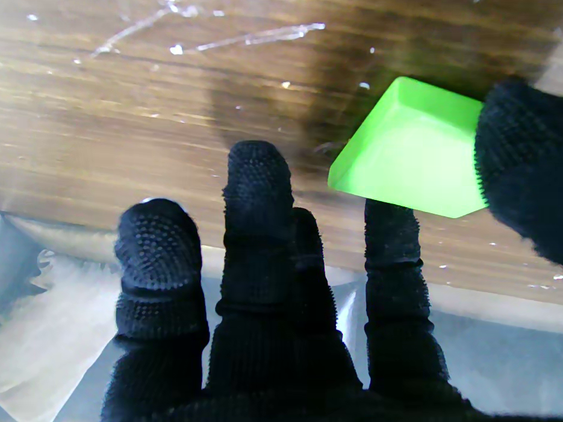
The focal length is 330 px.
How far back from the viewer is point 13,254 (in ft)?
1.347

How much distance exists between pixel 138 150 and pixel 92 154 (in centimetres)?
3.0

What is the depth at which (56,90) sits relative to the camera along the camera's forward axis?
10.0 cm

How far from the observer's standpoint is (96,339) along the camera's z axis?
35.5 centimetres

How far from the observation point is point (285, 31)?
6.3 cm

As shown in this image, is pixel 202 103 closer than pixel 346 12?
No

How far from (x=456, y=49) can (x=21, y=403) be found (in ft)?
1.504

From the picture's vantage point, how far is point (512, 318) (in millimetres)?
337

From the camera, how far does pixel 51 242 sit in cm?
41.3

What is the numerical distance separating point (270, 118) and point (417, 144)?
0.130ft

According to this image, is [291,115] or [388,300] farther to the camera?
[388,300]

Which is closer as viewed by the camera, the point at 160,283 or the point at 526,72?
the point at 526,72

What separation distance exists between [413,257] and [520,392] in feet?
1.064

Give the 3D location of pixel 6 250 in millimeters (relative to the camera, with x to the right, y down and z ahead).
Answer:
(-332, 48, 410)

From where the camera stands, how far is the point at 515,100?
0.191 ft

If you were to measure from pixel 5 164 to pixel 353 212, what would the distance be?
19.0cm

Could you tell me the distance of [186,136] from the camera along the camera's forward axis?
0.112 m

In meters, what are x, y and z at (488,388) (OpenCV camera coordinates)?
(0.211, 0.181, 0.326)

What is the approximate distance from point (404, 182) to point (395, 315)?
0.052m

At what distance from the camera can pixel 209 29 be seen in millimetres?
66

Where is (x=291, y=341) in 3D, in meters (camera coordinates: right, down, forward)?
(0.003, 0.034, 0.085)

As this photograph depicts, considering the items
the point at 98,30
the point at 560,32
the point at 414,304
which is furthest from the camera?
the point at 414,304

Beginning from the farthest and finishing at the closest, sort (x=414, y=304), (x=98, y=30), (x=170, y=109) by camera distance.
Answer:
(x=414, y=304), (x=170, y=109), (x=98, y=30)
